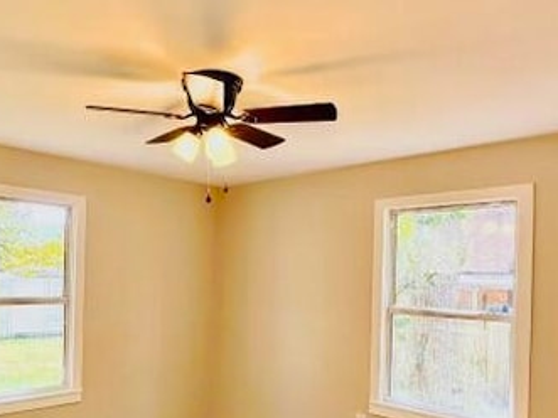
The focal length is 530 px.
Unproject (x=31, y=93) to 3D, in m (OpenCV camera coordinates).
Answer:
(-1.18, -0.55, 2.42)

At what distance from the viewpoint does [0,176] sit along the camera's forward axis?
130 inches

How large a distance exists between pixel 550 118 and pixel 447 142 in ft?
1.97

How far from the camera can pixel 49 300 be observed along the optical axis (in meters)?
3.58

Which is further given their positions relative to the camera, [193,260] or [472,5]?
[193,260]

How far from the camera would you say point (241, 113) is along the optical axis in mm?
2167

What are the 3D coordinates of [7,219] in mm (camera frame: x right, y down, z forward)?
(-1861, 71, 3400)

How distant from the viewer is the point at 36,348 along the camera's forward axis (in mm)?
3494

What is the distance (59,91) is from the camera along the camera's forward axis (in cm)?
241

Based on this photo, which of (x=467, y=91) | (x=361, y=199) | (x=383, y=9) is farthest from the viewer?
(x=361, y=199)

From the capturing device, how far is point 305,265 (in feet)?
14.0

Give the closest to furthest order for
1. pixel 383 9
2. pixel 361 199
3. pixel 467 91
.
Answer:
pixel 383 9 → pixel 467 91 → pixel 361 199

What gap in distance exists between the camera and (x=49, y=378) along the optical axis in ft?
11.7

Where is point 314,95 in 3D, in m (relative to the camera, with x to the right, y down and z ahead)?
(0.15, -0.52, 2.58)

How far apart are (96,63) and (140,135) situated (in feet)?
3.71

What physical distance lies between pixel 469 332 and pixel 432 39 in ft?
7.03

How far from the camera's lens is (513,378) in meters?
3.28

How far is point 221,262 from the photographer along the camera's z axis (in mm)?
4851

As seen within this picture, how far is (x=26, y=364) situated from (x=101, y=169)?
5.08 feet

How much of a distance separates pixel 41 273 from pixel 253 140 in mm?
2125

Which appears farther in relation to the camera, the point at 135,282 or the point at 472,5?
the point at 135,282

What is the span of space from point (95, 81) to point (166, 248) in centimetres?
232

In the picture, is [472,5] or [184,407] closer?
[472,5]
